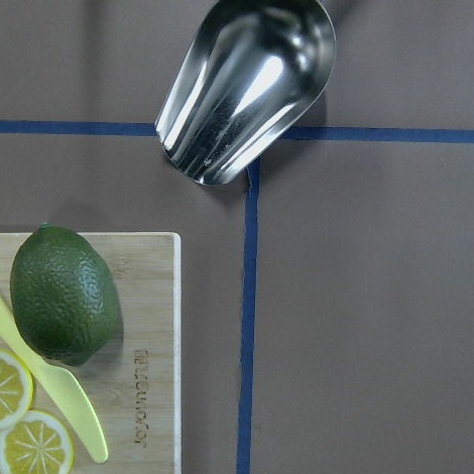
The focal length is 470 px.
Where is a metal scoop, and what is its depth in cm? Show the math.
Pixel: (244, 92)
Edges: (185, 57), (303, 113)
Size in the image = sqrt((303 - 185)^2 + (113 - 57)^2) = 131 px
Real size: about 9.4 cm
Distance = focal length * real size / size in the image = 470 * 9.4 / 131 = 33.7 cm
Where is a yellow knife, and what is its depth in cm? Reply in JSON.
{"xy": [70, 396], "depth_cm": 34.1}
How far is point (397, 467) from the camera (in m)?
0.347
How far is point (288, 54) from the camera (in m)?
0.331
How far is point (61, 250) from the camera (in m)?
0.296
